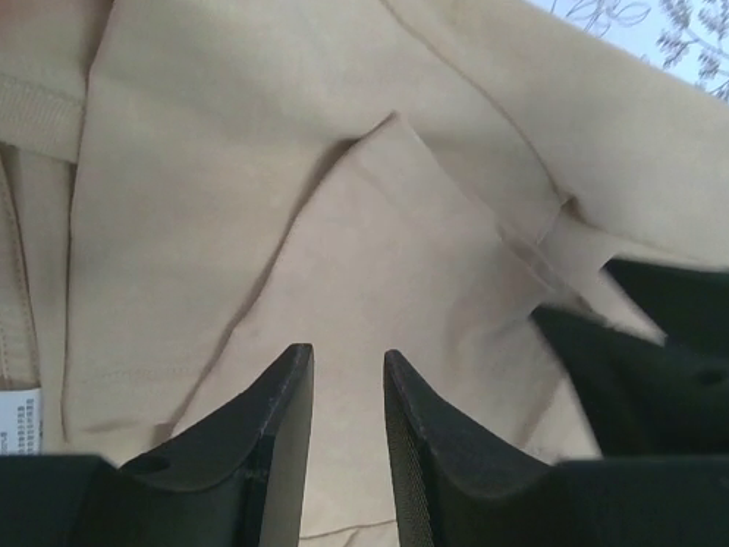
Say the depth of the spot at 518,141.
approx. 0.246 metres

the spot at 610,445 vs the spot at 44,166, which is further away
the spot at 610,445

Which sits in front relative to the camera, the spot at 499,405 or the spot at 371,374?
the spot at 371,374

